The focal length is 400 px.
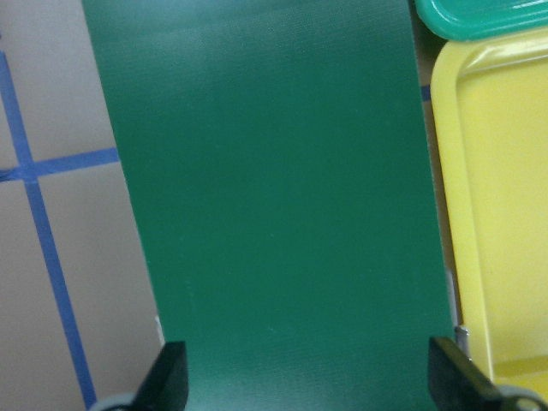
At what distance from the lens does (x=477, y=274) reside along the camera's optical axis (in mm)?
244

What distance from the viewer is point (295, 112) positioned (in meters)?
0.193

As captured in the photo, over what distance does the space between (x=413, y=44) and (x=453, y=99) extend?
58mm

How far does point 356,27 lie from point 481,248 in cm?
17.3

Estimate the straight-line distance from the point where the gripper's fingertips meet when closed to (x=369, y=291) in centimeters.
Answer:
5.9

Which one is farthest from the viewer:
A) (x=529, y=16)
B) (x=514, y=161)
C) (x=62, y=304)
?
(x=62, y=304)

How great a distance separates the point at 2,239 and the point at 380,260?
0.255m

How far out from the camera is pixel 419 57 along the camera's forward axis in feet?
0.816

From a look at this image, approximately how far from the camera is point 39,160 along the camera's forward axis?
268mm

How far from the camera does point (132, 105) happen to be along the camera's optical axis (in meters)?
0.193

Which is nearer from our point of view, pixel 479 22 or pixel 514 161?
pixel 479 22

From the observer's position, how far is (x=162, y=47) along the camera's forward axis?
0.621ft

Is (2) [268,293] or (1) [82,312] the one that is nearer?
(2) [268,293]

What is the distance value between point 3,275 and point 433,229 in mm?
286

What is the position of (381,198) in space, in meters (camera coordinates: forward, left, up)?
(0.197, -0.052, 0.004)

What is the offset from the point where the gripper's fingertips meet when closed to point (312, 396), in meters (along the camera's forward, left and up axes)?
(0.055, -0.008, -0.046)

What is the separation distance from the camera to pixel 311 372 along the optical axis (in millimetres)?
213

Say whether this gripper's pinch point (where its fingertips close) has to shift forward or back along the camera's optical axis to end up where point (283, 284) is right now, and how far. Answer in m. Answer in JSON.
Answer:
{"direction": "forward", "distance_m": 0.046}

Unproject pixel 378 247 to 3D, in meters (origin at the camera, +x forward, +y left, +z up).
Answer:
(0.201, -0.052, -0.021)

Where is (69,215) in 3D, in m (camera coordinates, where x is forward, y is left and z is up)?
(0.273, 0.141, -0.007)

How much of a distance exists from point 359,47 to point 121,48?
11.3 centimetres

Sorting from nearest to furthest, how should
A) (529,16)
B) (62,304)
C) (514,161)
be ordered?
(529,16) → (514,161) → (62,304)

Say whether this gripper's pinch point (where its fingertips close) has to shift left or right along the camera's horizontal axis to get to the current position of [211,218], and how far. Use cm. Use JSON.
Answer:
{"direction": "left", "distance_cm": 4.4}

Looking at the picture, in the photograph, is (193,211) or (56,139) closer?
(193,211)

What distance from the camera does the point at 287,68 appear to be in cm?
19.0

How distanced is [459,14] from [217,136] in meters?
0.168

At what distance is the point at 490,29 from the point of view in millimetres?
220
